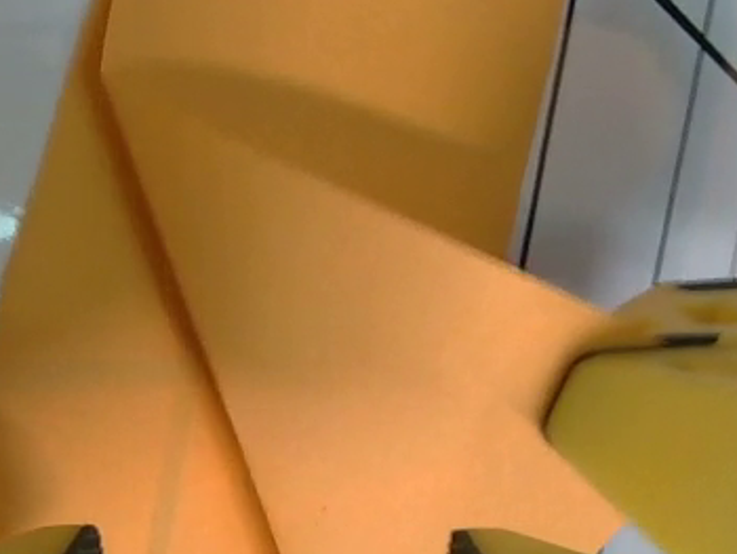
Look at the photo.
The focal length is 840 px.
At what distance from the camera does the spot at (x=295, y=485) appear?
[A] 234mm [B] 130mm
[B]
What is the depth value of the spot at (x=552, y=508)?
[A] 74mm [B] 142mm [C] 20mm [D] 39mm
[B]
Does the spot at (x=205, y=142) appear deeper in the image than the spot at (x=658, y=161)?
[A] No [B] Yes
[A]
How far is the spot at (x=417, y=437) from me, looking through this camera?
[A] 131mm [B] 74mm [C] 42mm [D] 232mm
[A]
